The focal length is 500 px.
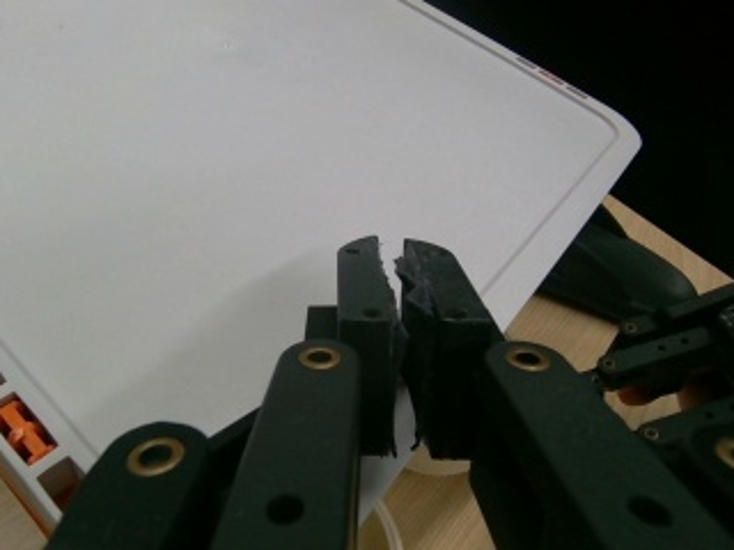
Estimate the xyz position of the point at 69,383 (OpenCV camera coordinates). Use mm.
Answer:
(-50, 18, 81)

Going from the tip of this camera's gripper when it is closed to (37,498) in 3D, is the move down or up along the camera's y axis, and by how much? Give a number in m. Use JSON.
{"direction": "down", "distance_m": 0.026}

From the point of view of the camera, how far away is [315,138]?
0.490 ft

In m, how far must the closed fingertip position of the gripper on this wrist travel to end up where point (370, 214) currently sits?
0.031

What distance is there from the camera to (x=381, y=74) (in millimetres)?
189

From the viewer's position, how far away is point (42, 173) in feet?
0.358

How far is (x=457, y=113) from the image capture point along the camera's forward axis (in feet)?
0.609

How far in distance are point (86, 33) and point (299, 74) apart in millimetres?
68

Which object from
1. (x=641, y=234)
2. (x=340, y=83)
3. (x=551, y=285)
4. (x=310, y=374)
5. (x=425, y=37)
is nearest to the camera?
(x=310, y=374)

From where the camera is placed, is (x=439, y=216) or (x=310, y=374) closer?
(x=310, y=374)

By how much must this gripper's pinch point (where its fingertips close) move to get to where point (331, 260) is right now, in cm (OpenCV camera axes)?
(-1.3, -1.0, 0.6)

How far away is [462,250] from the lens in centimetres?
13.4

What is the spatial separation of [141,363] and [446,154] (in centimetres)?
11.5

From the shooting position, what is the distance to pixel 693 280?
1.546ft

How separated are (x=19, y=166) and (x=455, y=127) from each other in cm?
13.3

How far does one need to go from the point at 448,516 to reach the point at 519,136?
7.58 inches

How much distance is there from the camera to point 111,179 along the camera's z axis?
114 mm

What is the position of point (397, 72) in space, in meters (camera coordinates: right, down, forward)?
(0.012, -0.079, 0.194)

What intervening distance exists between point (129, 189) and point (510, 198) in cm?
10.9

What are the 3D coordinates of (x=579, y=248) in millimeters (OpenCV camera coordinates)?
(152, -19, 366)

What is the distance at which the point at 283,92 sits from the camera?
0.160 metres

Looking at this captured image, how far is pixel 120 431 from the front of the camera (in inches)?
3.10

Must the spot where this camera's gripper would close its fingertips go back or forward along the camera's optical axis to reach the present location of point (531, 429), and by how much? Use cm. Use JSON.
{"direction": "back", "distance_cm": 5.5}

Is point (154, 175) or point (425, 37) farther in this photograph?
point (425, 37)

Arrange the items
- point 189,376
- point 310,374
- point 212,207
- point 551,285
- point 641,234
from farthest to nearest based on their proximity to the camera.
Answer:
point 641,234 → point 551,285 → point 212,207 → point 189,376 → point 310,374

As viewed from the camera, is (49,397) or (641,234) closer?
(49,397)

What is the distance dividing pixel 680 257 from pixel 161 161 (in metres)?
0.508
